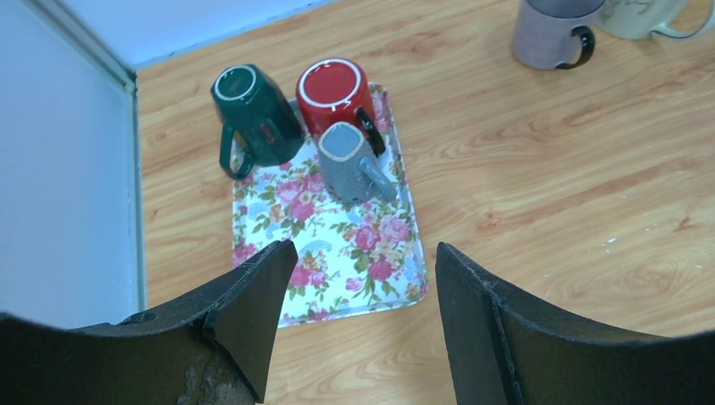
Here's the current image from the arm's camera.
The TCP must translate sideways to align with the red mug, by 3 centimeters left.
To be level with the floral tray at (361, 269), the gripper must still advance 12 centimeters.
